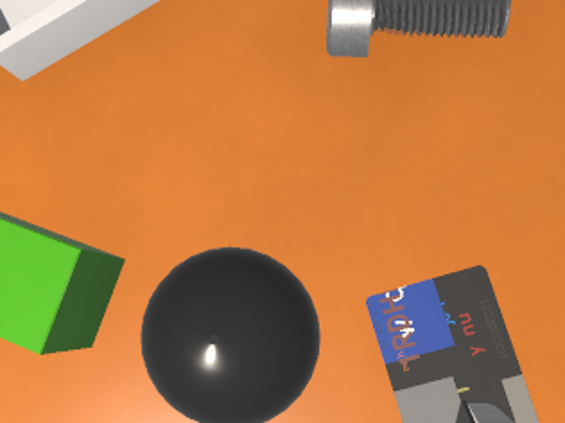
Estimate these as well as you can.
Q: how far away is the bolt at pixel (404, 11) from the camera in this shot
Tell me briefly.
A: Roughly 283 millimetres from the viewpoint.
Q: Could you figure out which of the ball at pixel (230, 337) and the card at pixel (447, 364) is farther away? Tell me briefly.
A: My answer is the card.
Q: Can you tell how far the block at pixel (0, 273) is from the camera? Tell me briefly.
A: Around 252 millimetres.
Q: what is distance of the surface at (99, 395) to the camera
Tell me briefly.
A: It's roughly 296 millimetres from the lens.
